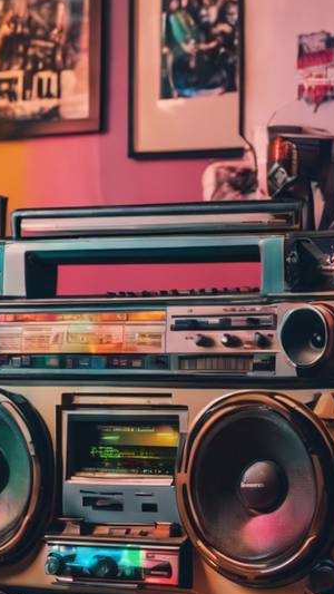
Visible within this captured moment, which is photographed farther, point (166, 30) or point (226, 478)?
point (166, 30)

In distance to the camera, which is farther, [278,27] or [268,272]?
[278,27]

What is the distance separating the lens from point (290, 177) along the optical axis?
203 cm

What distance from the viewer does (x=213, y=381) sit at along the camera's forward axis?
1787 mm

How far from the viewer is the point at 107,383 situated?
1.86 m

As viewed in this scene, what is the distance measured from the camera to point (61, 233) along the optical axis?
6.41 feet

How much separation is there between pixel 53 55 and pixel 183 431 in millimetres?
1052

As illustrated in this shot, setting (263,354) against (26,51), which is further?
(26,51)

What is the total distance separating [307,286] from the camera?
5.74 ft

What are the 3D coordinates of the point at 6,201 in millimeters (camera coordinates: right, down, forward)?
(-276, -164, 2064)

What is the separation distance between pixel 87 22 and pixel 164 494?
3.71ft

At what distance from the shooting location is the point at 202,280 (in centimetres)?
236

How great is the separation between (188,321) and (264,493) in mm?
284

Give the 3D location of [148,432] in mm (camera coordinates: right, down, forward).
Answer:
(-28, 208, 1844)

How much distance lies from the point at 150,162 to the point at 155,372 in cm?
73

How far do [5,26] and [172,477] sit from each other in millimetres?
1206

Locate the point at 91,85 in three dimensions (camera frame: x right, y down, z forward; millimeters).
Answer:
(-156, -438, 2493)

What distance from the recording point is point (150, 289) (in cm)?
242

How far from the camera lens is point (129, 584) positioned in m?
1.78

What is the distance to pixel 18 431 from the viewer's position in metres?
1.86

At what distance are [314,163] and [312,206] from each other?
0.28ft
